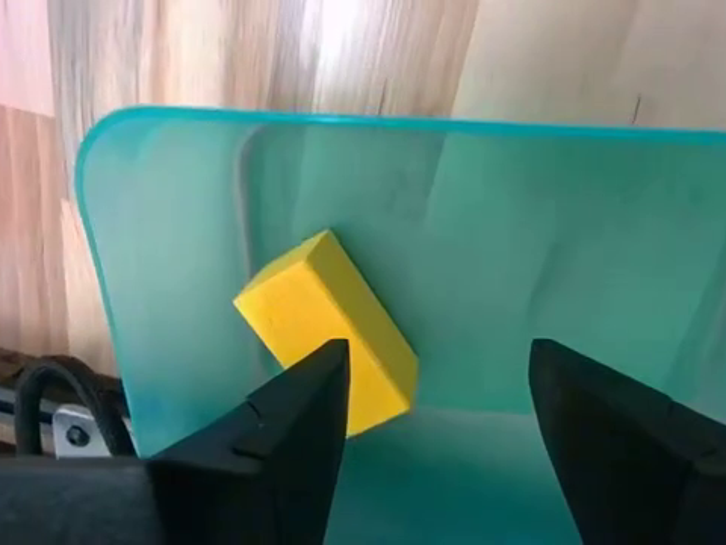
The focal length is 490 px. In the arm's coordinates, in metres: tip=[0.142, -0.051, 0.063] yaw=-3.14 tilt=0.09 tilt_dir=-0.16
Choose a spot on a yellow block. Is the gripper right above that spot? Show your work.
Yellow block: pixel (306, 303)
Spot straight below the gripper: (436, 267)
Gap right in the picture ≈ -0.040 m
Gap up in the picture ≈ -0.003 m
Picture right, in the arm's axes = (cos(yaw), sin(yaw)) = (cos(-3.14), sin(-3.14)) = (-1.000, -0.002)
Picture up, in the arm's axes = (-sin(yaw), cos(yaw)) = (0.002, -1.000)
Move = gap right × picture right + gap up × picture up = -0.040 × (-1.000, -0.002) + (-0.003) × (0.002, -1.000) = (0.040, 0.003) m
New position = tip + move = (0.142, -0.051) + (0.040, 0.003) = (0.182, -0.048) m
Distance to move = √(0.040² + 0.003²) = 0.040 m
Lined up (within 0.02 m)? 0.040 ≥ 0.02, so no
